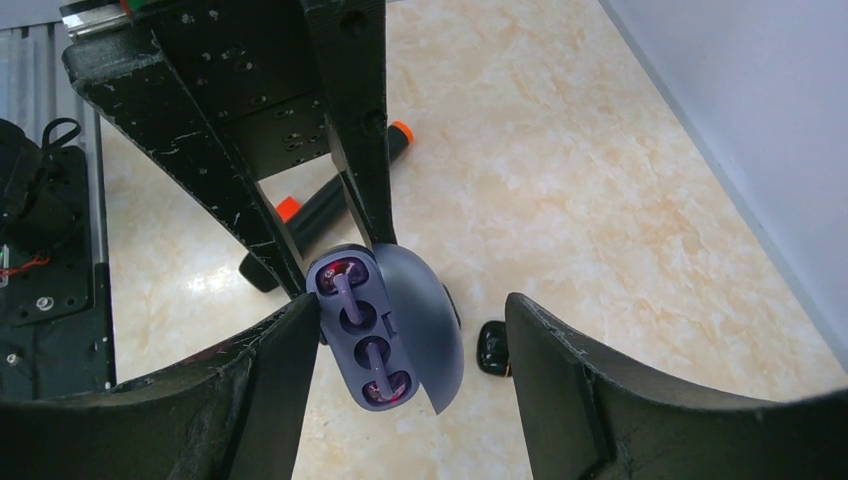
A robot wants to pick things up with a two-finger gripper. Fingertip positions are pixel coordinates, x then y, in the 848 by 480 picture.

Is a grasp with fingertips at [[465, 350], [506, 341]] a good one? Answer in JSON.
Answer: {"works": true}

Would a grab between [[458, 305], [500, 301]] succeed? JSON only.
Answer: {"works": false, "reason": "misses"}

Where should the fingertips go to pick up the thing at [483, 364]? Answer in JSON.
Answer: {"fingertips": [[465, 353], [508, 349]]}

